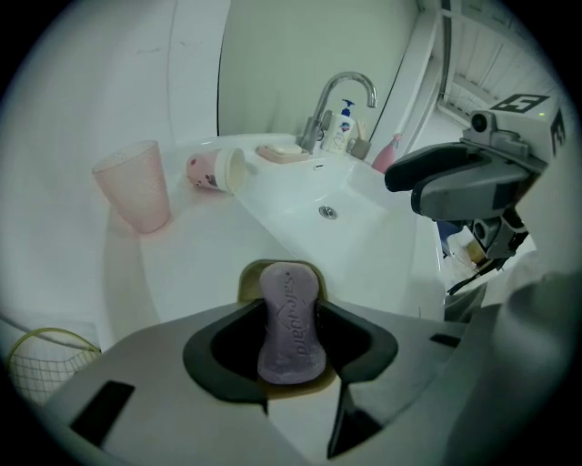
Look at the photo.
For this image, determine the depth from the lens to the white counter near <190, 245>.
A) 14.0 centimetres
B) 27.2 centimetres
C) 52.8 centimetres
A
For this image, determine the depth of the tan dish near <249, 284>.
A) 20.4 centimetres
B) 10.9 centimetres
B
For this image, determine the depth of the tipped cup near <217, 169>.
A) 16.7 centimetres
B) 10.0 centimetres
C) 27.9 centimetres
A
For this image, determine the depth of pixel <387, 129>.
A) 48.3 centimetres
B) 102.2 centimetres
B
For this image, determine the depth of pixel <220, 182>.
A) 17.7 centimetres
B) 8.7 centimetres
A
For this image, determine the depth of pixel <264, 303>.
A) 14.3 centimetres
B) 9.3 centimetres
B
